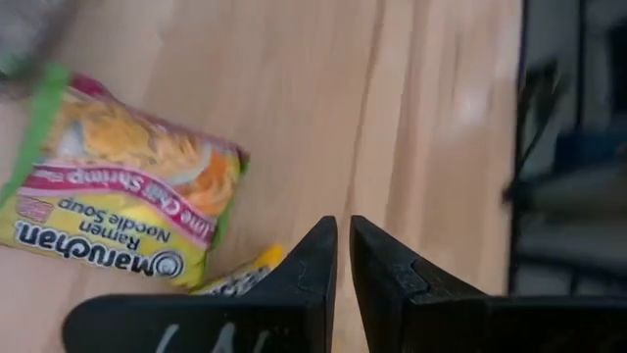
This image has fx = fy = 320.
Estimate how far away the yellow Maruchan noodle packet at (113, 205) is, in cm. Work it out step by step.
Real size ≈ 10.3 cm
Opposite edges: (93, 264), (146, 115)
Size in the image = sqrt((146 - 93)^2 + (264 - 115)^2) = 158 px
Depth = focal length * real size / size in the image = 320 * 10.3 / 158 = 20.9 cm
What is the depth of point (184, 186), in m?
0.22
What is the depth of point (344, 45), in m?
0.33
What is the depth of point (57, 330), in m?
0.20
